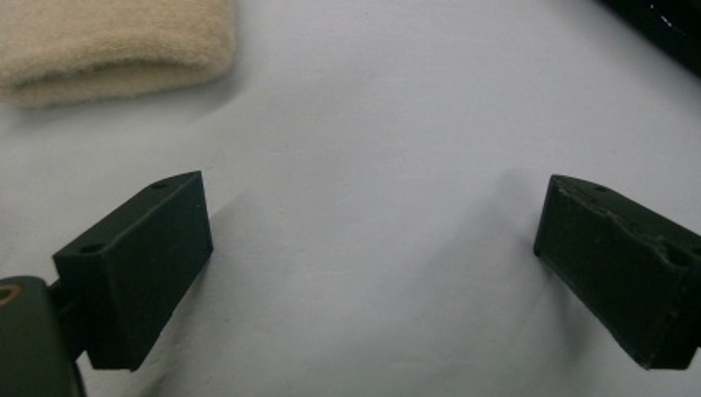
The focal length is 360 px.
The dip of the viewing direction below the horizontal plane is 66 deg.
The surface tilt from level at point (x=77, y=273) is 41 deg.
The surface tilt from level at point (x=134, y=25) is 4 deg.
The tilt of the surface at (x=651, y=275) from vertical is 0 deg.
